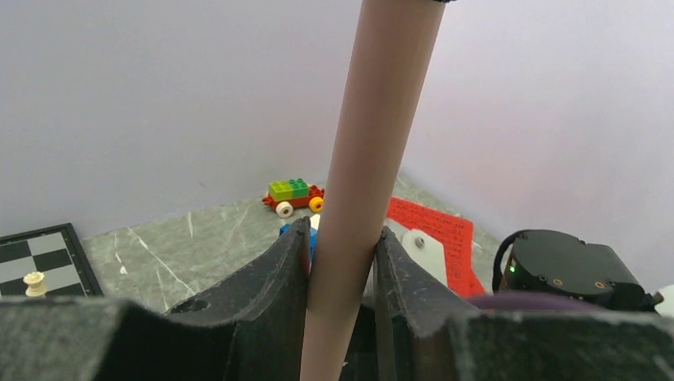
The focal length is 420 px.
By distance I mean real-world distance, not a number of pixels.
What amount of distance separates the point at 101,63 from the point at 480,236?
2.229ft

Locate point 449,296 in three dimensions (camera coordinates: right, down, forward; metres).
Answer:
(0.023, 0.022, 0.084)

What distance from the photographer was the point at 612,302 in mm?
213

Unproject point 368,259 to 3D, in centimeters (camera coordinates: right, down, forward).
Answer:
(1.0, 2.2, 13.1)

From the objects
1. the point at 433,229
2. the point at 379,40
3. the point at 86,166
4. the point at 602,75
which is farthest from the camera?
the point at 433,229

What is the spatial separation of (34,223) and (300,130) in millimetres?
417

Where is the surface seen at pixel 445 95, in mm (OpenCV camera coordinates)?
(233, -204, 869)

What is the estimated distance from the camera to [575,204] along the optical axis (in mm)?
704

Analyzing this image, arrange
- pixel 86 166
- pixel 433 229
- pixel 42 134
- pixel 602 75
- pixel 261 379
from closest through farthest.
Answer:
pixel 261 379, pixel 42 134, pixel 86 166, pixel 602 75, pixel 433 229

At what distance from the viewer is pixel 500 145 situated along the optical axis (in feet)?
2.596

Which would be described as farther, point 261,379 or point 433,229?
point 433,229

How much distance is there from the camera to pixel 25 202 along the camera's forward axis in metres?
0.550

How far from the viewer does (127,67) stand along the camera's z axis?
1.784 feet

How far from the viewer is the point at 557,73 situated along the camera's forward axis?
684 mm

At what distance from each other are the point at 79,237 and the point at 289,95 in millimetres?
381

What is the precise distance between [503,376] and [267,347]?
0.054m

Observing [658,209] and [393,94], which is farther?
[658,209]

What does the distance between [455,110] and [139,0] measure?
60.3 cm

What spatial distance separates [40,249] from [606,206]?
2.742 ft

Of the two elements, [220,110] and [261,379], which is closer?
[261,379]

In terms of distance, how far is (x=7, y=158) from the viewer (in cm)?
51.5

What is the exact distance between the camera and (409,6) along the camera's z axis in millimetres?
93

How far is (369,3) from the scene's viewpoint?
0.095 m
